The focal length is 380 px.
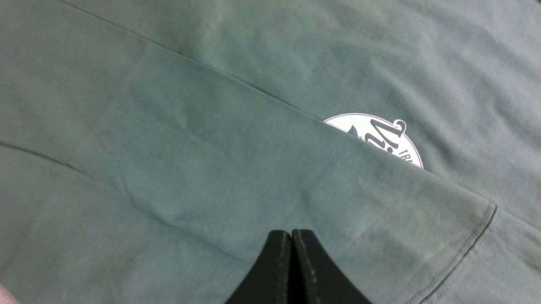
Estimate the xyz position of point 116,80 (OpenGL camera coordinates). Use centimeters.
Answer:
(-11.1, 5.4, -26.4)

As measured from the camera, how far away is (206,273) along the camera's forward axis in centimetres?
23.3

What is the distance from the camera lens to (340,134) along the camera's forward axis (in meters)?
0.249

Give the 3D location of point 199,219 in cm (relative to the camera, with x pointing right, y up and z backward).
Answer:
(-4.9, -3.8, -23.7)

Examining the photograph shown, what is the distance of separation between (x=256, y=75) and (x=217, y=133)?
49 millimetres

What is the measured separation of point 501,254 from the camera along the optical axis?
234mm

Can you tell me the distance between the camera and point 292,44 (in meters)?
0.270

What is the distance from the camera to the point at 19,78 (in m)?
0.273

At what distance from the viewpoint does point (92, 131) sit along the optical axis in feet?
0.834

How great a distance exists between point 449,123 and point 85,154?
0.240 m

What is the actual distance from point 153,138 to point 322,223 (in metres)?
0.122

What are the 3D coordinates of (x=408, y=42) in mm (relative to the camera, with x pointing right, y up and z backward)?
(92, 82, -271)

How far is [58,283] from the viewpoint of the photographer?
23.7 cm

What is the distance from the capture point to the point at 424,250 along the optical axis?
23.6 cm

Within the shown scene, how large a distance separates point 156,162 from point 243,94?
7.2 cm

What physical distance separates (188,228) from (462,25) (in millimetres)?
236

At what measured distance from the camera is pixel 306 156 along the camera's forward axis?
9.65 inches

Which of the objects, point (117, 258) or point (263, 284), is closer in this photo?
point (263, 284)

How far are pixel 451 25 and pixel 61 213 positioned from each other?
0.958 ft

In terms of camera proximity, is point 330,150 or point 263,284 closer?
point 263,284
